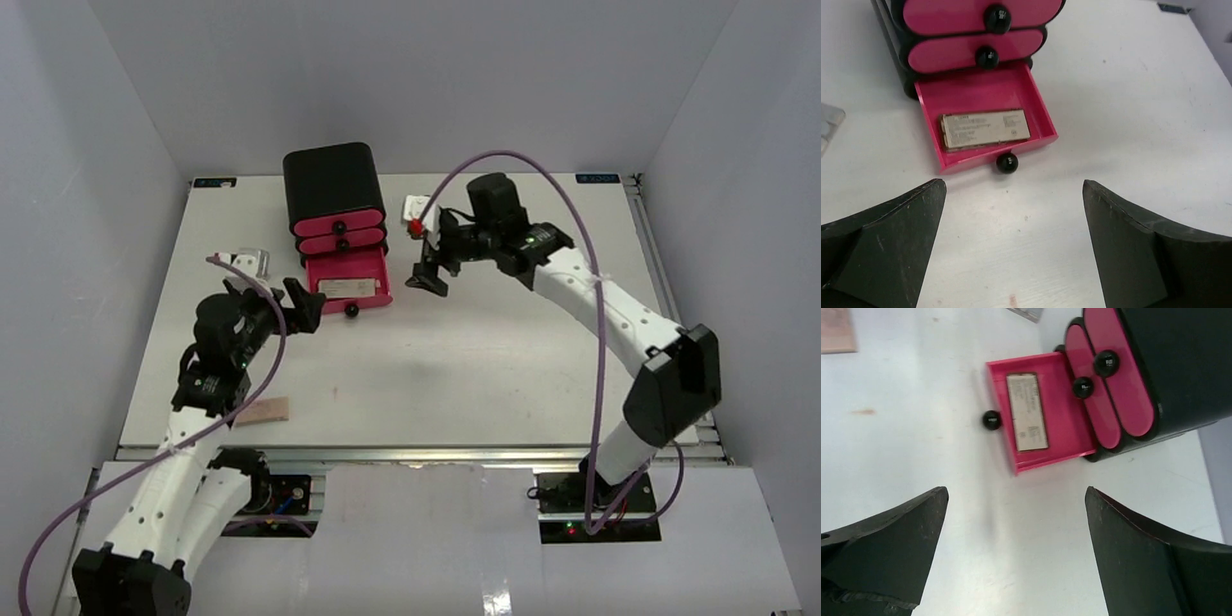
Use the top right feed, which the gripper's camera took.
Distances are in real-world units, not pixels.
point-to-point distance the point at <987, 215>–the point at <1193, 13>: 89.7 centimeters
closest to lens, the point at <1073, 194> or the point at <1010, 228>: the point at <1010, 228>
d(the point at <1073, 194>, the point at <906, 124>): 26.2 centimeters
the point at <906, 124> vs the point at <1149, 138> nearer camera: the point at <906, 124>
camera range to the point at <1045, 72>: 46.7 centimeters
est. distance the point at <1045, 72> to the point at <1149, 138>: 23.6 centimeters
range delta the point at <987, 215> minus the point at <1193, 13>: -45.9 centimeters
